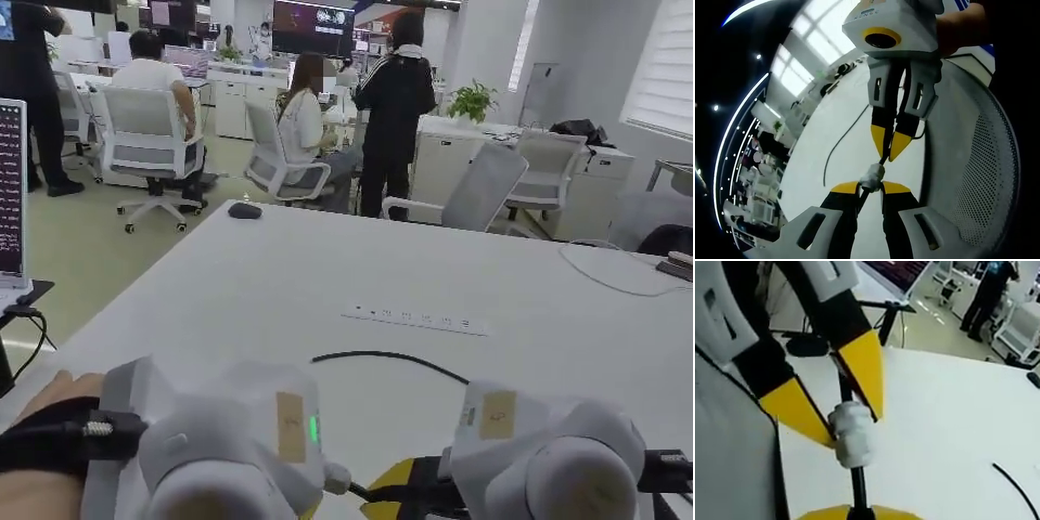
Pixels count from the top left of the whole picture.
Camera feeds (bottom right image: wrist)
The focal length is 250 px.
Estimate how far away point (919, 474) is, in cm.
39.9
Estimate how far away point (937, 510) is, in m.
0.353
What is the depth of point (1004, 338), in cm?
249.2
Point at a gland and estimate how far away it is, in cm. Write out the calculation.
Pixel: (850, 434)
Edge pixels: (846, 400), (859, 467)
Span in the image = √((859 − 846)² + (467 − 400)²) = 68 px
Real span ≈ 3.2 cm
Depth = focal length × real span ÷ span in the image = 250 × 3.2 ÷ 68 = 11.8 cm
